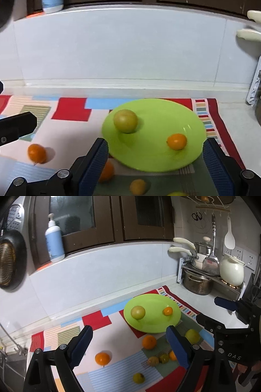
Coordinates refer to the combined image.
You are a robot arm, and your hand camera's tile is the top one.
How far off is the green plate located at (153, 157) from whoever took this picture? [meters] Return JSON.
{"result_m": 0.29}
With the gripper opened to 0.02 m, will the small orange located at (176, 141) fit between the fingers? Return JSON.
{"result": false}
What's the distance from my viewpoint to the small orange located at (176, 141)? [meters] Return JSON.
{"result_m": 0.30}
